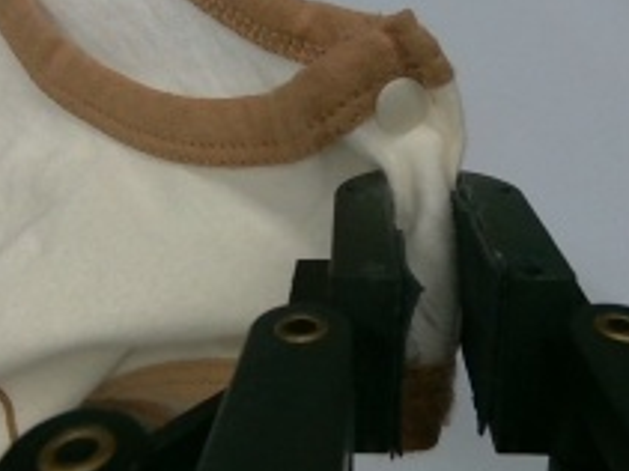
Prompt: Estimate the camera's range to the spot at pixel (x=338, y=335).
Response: 6.9 cm

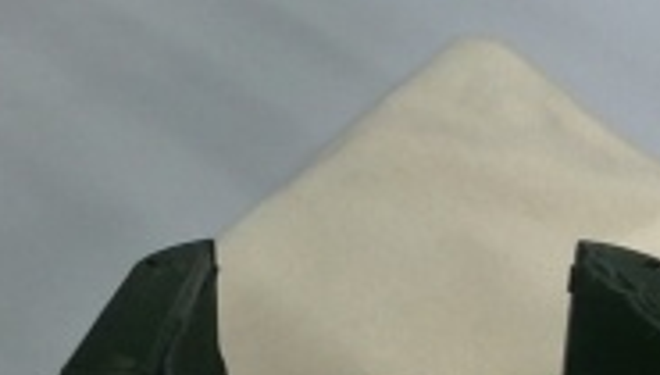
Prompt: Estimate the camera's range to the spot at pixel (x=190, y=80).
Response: 19.0 cm

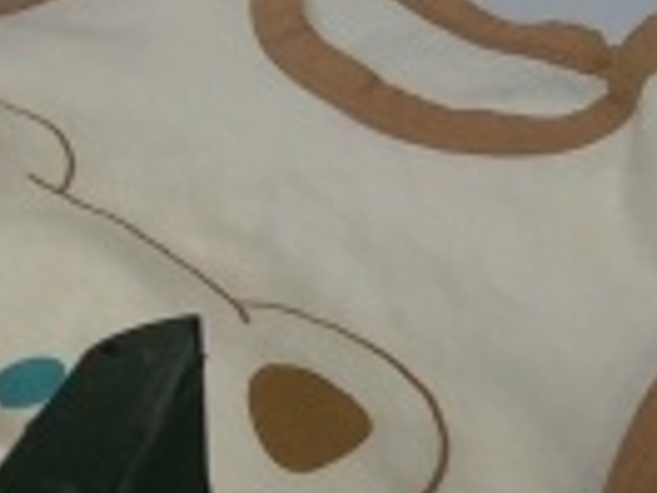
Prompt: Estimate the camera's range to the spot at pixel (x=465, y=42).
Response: 25.6 cm

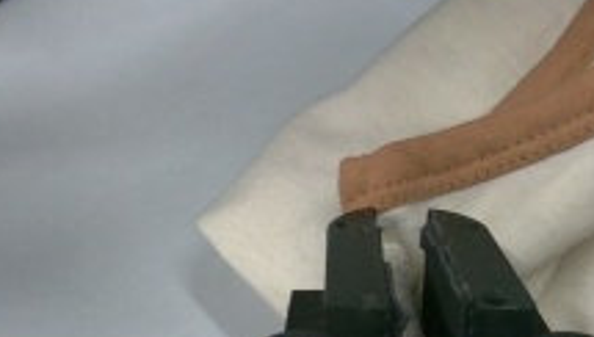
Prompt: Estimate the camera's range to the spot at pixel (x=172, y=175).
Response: 17.8 cm

